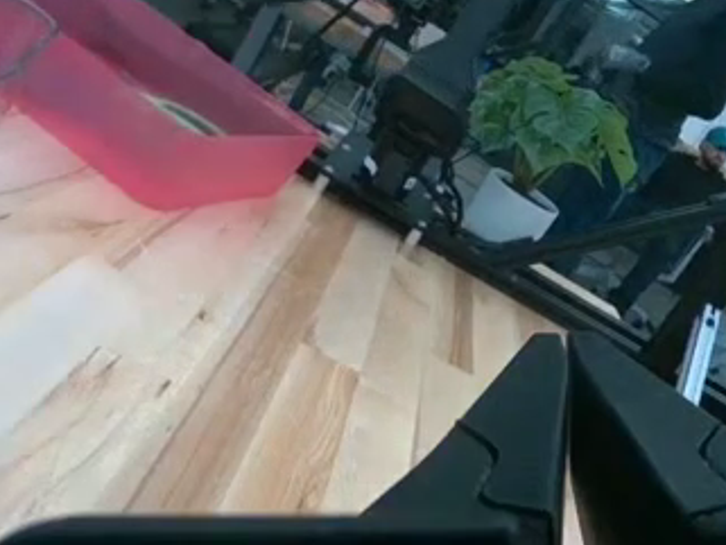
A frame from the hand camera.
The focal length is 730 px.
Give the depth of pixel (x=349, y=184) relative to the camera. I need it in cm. 74.5 cm
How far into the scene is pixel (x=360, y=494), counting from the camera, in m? 0.394 m
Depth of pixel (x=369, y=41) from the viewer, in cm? 191.7 cm
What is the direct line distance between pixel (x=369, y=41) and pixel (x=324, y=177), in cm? 126.5 cm
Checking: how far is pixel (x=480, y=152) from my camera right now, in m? 0.805 m
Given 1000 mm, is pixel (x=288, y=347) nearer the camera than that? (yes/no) Yes
